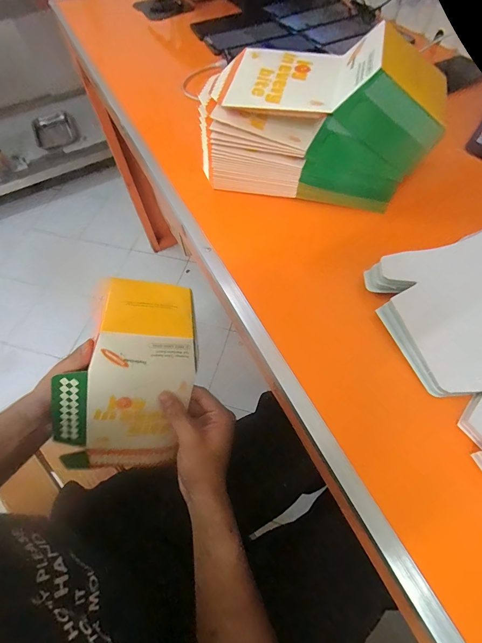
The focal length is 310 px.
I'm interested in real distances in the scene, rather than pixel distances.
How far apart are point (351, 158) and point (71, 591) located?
0.487 meters

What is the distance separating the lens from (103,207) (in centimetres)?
181.8

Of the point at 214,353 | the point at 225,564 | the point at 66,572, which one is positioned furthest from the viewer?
the point at 214,353

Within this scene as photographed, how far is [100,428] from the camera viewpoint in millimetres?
348

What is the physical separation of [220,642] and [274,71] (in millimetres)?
578

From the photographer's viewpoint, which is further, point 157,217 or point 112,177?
point 112,177

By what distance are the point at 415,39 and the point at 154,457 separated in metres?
0.852

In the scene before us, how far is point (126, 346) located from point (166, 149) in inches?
69.52

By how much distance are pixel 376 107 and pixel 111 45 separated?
1.366 metres

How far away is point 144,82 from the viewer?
137.4cm

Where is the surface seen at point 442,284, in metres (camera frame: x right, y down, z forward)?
(0.192, -0.036, 0.301)

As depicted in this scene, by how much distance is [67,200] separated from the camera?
5.995 ft

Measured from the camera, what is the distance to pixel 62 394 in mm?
323

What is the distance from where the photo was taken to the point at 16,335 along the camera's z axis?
1481 millimetres

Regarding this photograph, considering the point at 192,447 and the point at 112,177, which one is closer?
the point at 192,447

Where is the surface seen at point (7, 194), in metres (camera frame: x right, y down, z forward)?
(-1.197, -0.650, 1.613)

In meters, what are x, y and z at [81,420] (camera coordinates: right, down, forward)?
(-0.174, 0.107, 0.342)

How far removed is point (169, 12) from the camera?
737 mm

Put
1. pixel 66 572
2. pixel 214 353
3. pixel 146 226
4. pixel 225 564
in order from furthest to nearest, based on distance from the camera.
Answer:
pixel 146 226, pixel 214 353, pixel 225 564, pixel 66 572

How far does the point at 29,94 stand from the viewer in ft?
6.139

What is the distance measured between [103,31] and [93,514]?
148.8 centimetres

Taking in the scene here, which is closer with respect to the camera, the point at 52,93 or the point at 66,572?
the point at 66,572

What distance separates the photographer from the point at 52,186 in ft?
5.881
